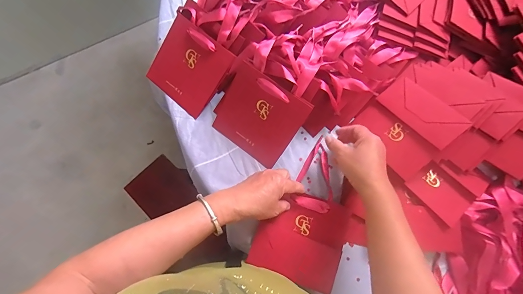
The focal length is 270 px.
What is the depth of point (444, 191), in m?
0.450
